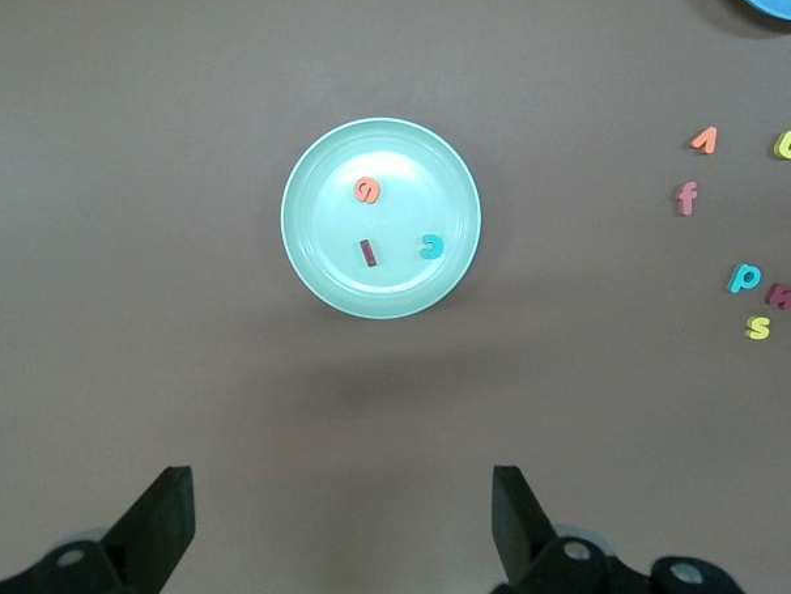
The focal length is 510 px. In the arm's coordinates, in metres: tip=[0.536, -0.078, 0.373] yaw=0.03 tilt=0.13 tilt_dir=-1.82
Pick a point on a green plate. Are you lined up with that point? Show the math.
Green plate: at (382, 259)
Spot straight below the gripper: (379, 270)
Offset right in the image ~ 0.003 m
Offset up in the image ~ 0.011 m
Image right, in the arm's axes = (cos(yaw), sin(yaw)) = (cos(0.03), sin(0.03)) = (1.000, 0.030)
Image up, in the arm's axes = (-sin(yaw), cos(yaw)) = (-0.030, 1.000)
Move = offset right * image right + offset up * image up = 0.003 * (1.000, 0.030) + 0.011 * (-0.030, 1.000) = (0.003, 0.011) m
Target = tip + move = (0.536, -0.078) + (0.003, 0.011) = (0.539, -0.067) m
Length of the move = sqrt(0.003**2 + 0.011**2) = 0.011 m
Lined up (within 0.02 m)? 0.011 < 0.02, so yes
